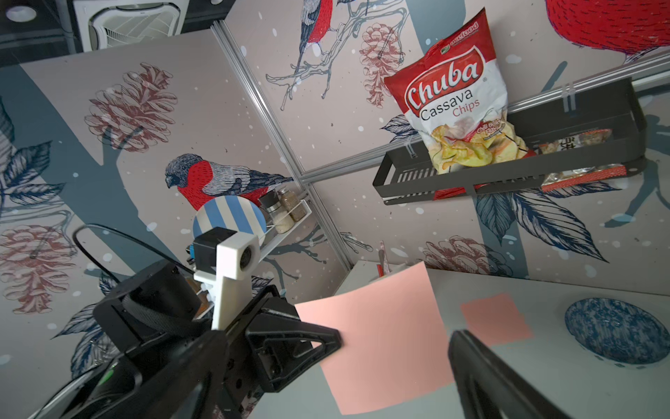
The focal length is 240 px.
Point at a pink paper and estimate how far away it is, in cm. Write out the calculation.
Location: (389, 364)
Edge pixels: (320, 363), (442, 322)
Size in the image = √((442 − 320)² + (363 − 322)²) = 129 px
True size ≈ 11.1 cm
Distance from the camera = focal length × true size / size in the image = 240 × 11.1 / 129 = 20.7 cm
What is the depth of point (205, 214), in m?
0.69
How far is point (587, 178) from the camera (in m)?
0.32
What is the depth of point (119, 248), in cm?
56.3
